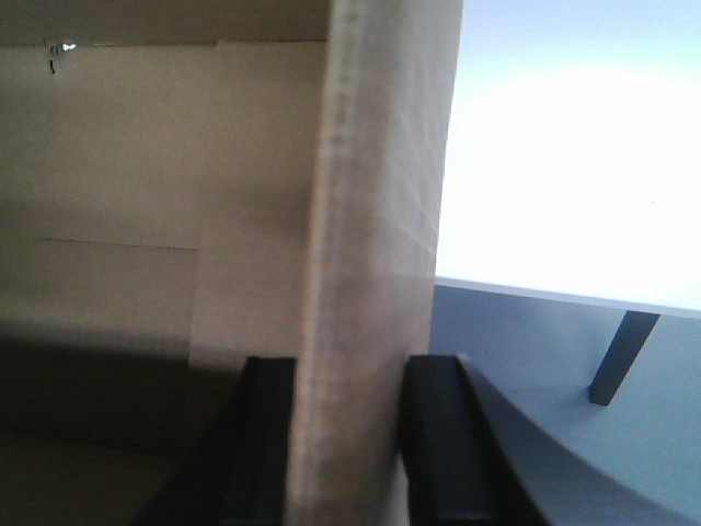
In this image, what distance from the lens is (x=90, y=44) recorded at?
363 millimetres

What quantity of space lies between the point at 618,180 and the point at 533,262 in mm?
110

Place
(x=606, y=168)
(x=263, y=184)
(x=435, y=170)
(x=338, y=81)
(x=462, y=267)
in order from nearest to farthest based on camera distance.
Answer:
(x=338, y=81), (x=435, y=170), (x=263, y=184), (x=462, y=267), (x=606, y=168)

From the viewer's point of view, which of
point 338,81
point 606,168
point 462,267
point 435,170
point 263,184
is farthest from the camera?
point 606,168

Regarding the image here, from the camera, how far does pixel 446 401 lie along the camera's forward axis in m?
0.092

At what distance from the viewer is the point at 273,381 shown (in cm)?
10.0

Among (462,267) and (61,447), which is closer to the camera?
(61,447)

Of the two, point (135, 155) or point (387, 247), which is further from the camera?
point (135, 155)

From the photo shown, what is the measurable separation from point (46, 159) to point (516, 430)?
0.378 meters

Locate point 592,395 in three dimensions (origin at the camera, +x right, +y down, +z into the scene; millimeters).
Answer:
(481, 297, 1077)

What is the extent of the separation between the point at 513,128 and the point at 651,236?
0.507 feet

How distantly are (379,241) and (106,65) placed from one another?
1.138 feet

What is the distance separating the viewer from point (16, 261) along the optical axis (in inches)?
14.63

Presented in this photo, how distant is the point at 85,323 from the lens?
0.356 metres

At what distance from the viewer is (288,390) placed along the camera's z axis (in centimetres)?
9.7

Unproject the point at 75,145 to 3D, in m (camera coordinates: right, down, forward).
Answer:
(-0.182, -0.067, 0.364)

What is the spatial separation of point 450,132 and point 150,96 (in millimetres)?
286

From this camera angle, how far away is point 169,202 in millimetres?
347

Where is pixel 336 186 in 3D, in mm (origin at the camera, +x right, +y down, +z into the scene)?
(-1, -7, 68)

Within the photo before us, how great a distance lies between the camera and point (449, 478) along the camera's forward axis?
0.251ft

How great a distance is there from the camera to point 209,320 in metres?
0.335

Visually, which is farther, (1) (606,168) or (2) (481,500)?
(1) (606,168)

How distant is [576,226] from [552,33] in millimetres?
216
